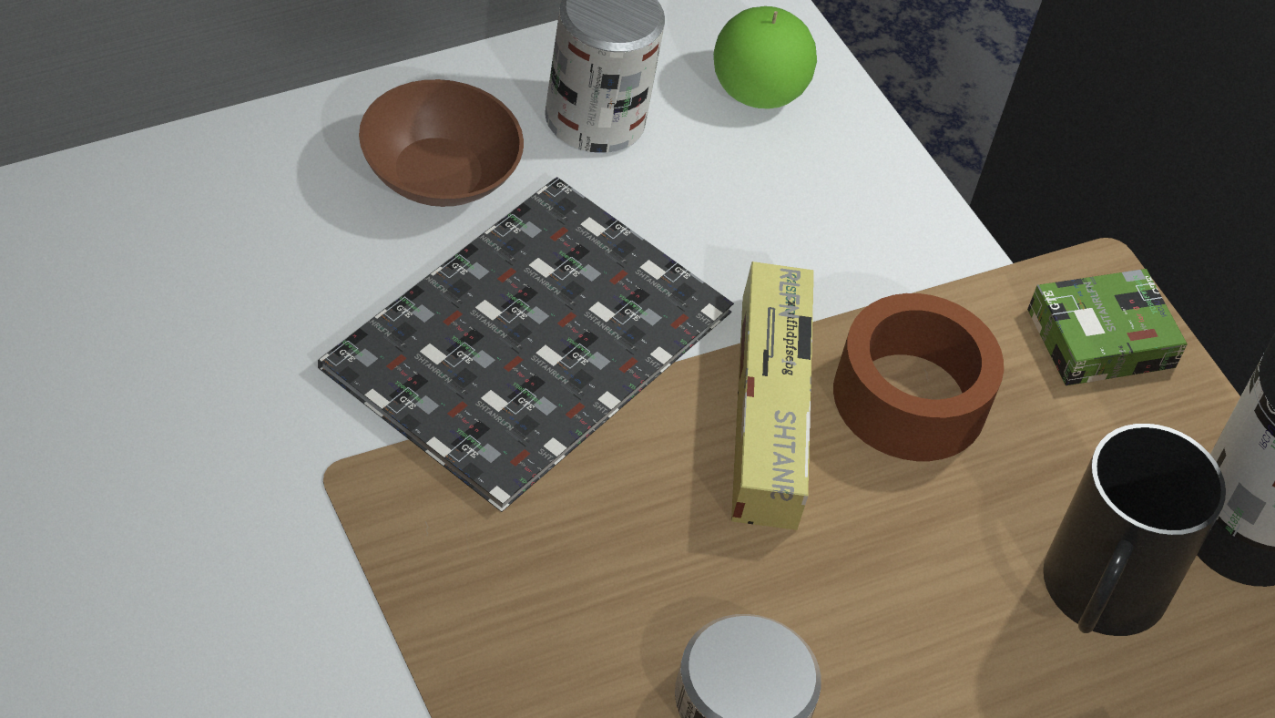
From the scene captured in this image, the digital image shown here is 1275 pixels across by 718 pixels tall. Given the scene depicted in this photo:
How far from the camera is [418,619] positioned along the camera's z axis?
1.457 metres

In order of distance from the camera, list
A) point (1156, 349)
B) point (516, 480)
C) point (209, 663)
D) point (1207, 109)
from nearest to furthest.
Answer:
point (209, 663) < point (516, 480) < point (1156, 349) < point (1207, 109)

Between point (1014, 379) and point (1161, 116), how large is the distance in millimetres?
486

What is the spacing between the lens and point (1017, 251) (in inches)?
90.35

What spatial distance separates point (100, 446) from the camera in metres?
1.508

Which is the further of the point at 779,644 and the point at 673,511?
the point at 673,511

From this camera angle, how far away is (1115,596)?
4.870ft

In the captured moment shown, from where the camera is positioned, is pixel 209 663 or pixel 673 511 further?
pixel 673 511

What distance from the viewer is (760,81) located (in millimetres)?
1729

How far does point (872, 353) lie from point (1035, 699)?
0.893 feet

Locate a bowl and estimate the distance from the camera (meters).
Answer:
[441,141], 1.707 meters

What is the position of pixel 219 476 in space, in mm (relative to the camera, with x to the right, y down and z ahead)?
(-263, 74, 1505)

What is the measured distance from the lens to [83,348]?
1554 mm

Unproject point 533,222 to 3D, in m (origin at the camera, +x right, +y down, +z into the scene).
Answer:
(-0.073, -0.095, 1.660)

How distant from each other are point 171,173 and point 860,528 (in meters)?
0.538

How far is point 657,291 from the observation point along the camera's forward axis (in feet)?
5.366

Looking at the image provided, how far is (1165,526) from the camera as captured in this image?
5.032ft

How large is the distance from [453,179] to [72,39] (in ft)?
0.913

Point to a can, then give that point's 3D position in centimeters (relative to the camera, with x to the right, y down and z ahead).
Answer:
[603, 72], at (-2.4, -19.9, 165.7)
